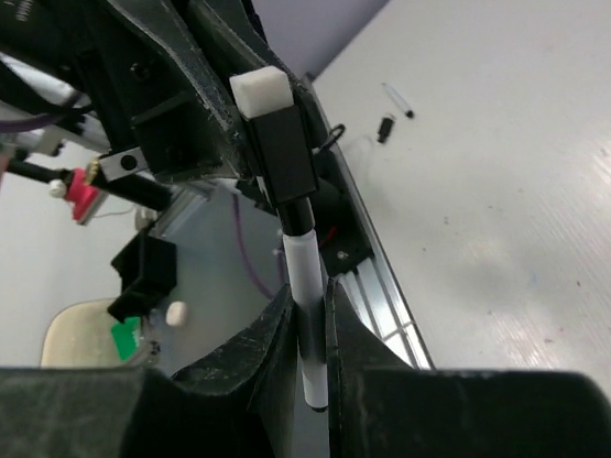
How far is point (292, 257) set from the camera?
0.117 meters

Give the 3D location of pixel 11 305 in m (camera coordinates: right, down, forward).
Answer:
(-1.460, 0.381, 2.200)

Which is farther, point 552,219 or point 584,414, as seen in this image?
point 552,219

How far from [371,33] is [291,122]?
656 mm

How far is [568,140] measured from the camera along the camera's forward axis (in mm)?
403

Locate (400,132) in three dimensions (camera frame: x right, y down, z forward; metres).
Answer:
(0.125, -0.127, 0.567)

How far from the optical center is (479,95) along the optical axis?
0.495 meters

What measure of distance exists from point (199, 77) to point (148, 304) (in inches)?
33.18

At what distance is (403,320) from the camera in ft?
1.549

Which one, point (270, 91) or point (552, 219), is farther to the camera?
point (552, 219)

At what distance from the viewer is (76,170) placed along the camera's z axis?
1364 millimetres

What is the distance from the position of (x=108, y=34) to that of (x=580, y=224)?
0.388 metres

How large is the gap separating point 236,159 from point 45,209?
2.942 metres

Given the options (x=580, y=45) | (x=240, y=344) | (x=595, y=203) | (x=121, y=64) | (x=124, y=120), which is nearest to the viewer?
(x=240, y=344)

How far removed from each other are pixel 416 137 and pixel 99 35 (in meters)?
0.450

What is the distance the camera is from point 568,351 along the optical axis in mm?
347

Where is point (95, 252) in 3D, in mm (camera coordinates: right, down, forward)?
(-1251, 142, 2629)

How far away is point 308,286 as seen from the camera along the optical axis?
12.0 centimetres

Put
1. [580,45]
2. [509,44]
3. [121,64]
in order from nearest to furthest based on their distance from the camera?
[121,64] → [580,45] → [509,44]

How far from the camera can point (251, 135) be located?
98 mm

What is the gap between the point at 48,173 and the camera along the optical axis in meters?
1.338

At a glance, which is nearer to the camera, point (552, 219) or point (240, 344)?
point (240, 344)

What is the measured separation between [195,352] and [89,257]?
2.136 metres
